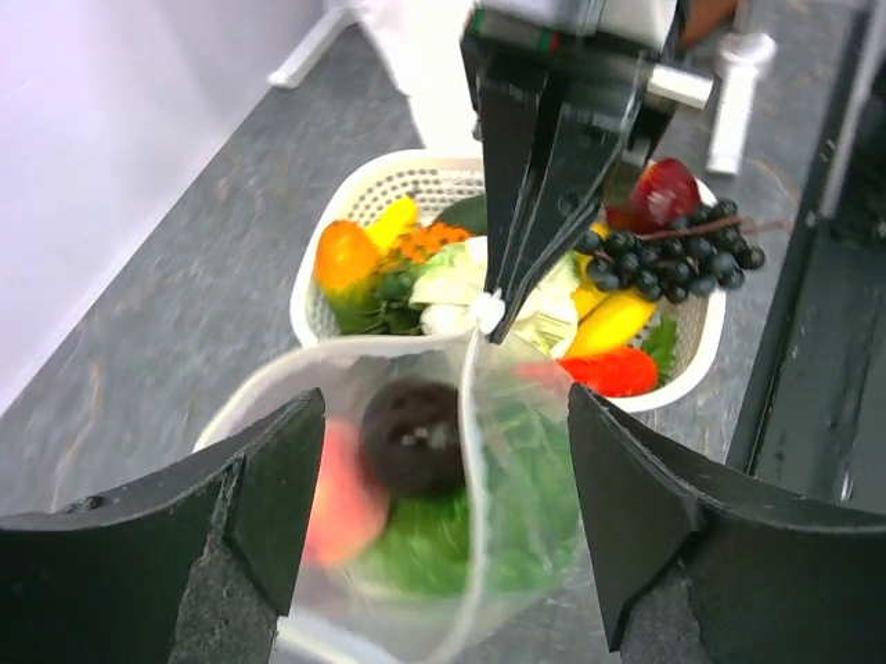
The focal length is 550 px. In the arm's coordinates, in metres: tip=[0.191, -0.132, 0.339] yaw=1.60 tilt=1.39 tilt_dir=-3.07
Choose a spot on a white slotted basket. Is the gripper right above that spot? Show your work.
White slotted basket: pixel (440, 180)
Going straight down, the gripper lands at: (536, 551)
Error right in the image ≈ -0.067 m
Error up in the image ≈ 0.353 m
Image right, in the arm's axes = (cos(yaw), sin(yaw)) = (cos(1.60), sin(1.60)) = (-0.029, 1.000)
Image up, in the arm's axes = (-sin(yaw), cos(yaw)) = (-1.000, -0.029)
Move = error right × image right + error up × image up = -0.067 × (-0.029, 1.000) + 0.353 × (-1.000, -0.029) = (-0.351, -0.077) m
Goal = tip + move = (0.191, -0.132) + (-0.351, -0.077) = (-0.160, -0.209) m
Distance to move = √((-0.351)² + (-0.077)²) = 0.359 m
Lined up (within 0.02 m)? 0.359 ≥ 0.02, so no
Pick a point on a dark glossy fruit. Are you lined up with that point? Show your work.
Dark glossy fruit: pixel (752, 259)
Going straight down, the gripper lands at: (536, 551)
Error right in the image ≈ 0.176 m
Error up in the image ≈ 0.177 m
Image right, in the arm's axes = (cos(yaw), sin(yaw)) = (cos(1.60), sin(1.60)) = (-0.029, 1.000)
Image up, in the arm's axes = (-sin(yaw), cos(yaw)) = (-1.000, -0.029)
Move = error right × image right + error up × image up = 0.176 × (-0.029, 1.000) + 0.177 × (-1.000, -0.029) = (-0.182, 0.171) m
Goal = tip + move = (0.191, -0.132) + (-0.182, 0.171) = (0.009, 0.039) m
Distance to move = √((-0.182)² + 0.171²) = 0.250 m
Lined up (within 0.02 m)? 0.250 ≥ 0.02, so no
